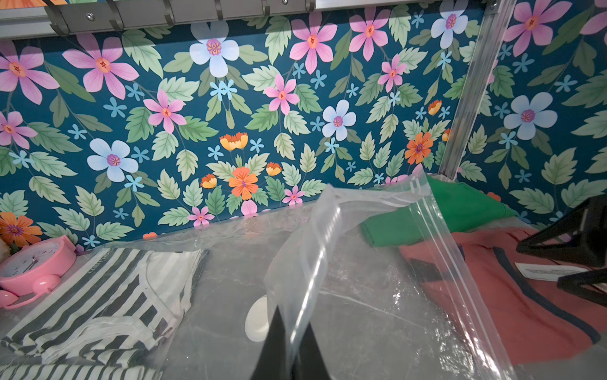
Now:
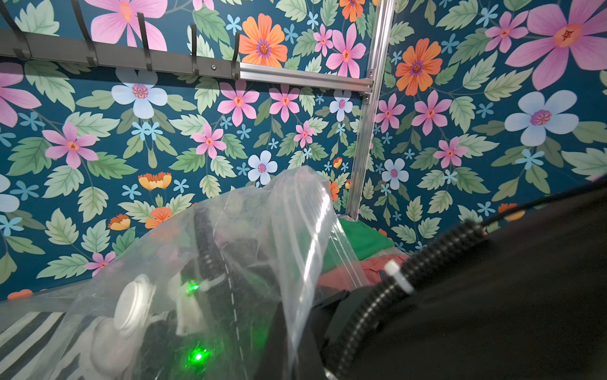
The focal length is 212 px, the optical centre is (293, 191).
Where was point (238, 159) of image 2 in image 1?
[312, 113]
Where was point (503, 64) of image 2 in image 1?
out of view
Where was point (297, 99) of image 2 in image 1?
[385, 25]
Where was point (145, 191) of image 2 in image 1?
[227, 151]
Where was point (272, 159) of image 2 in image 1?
[350, 109]
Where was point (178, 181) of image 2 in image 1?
[254, 141]
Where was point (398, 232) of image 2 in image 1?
[521, 198]
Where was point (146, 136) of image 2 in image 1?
[223, 96]
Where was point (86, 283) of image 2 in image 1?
[191, 231]
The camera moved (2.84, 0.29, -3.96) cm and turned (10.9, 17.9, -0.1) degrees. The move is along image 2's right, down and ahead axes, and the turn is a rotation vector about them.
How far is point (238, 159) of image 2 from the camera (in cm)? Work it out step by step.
Same point in image 1: (312, 113)
Lens distortion: small
Corrected for the turn = (312, 113) rotated by (-10.9, -17.9, 0.1) degrees = (246, 155)
Shift in x = 246 − 238 = 8 px, too small to triangulate
Depth ≈ 52.5 cm
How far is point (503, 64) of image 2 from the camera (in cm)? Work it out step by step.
Same point in image 1: out of view, so can't triangulate
Depth ≈ 39.6 cm
